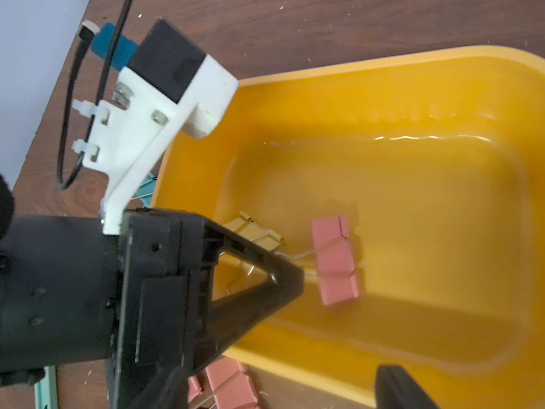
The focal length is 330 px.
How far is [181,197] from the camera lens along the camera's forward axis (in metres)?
0.27

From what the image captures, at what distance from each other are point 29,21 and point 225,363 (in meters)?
0.58

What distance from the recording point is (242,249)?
6.61 inches

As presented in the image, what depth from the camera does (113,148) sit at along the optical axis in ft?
0.49

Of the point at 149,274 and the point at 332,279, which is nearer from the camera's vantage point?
the point at 149,274

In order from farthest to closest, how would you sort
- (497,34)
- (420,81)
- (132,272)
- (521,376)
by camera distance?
(497,34) > (420,81) > (521,376) > (132,272)

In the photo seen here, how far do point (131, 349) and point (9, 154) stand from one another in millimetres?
546

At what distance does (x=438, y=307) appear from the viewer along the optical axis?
0.20 metres

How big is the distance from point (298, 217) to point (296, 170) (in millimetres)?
39

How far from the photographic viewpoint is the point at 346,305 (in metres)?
0.23

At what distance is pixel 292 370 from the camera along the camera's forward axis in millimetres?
165

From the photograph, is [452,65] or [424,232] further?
[424,232]

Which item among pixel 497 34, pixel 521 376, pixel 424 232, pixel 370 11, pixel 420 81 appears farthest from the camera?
pixel 370 11

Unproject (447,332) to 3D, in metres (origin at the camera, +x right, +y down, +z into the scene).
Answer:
(0.101, 0.069, 0.199)

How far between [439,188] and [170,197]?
0.628 ft

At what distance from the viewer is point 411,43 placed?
271 millimetres

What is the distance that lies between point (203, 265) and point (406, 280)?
5.42 inches

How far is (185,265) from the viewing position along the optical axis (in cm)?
12.7

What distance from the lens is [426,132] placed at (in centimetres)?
23.5

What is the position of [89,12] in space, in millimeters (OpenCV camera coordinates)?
(-322, -316, 573)

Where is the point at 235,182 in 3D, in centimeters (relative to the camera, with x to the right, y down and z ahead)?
(-3.3, -1.9, 30.3)

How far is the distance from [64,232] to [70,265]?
1.3cm

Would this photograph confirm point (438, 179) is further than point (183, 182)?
No
